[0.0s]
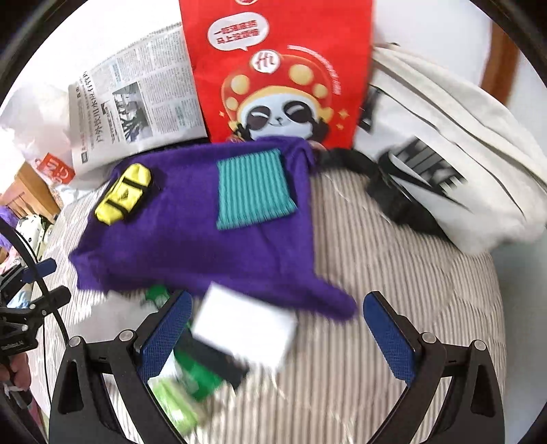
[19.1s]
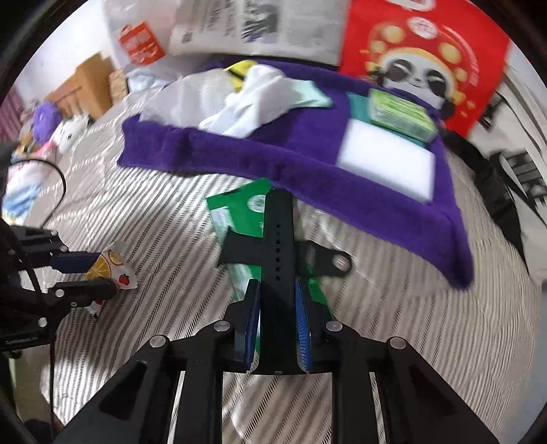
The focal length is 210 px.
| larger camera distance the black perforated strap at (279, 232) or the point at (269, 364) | the black perforated strap at (279, 232) |
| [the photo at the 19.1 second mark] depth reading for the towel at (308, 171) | 14.2 centimetres |
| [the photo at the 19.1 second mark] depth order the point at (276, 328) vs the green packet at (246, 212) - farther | the green packet at (246, 212) |
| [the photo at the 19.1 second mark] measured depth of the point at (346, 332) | 7.5 centimetres |
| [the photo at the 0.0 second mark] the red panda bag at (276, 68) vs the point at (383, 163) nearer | the red panda bag at (276, 68) |
